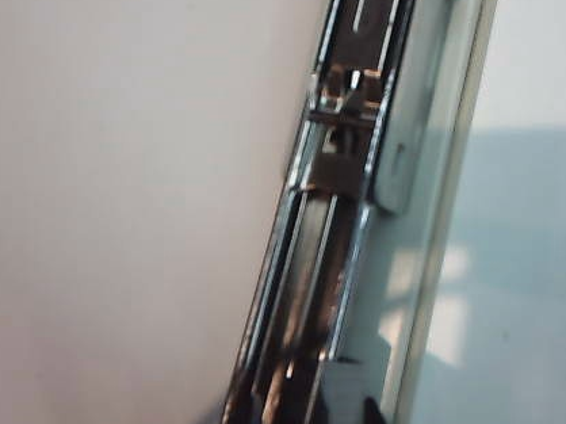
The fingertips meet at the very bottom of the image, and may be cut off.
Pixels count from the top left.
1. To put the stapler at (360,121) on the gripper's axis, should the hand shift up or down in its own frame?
It's up in the gripper's frame.
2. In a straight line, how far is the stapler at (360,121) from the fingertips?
About 1.9 inches from the stapler at (360,121).
